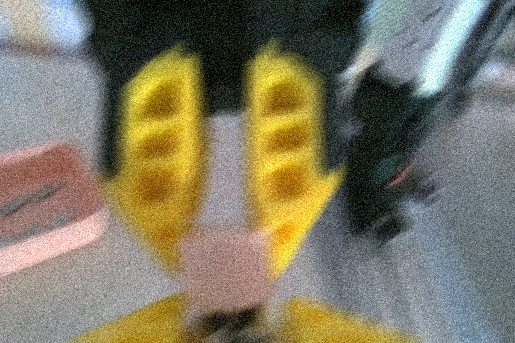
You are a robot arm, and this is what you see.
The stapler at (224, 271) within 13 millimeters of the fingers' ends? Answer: Nope.
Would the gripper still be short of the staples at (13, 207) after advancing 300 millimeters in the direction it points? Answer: Nope.
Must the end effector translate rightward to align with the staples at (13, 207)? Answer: Nope.
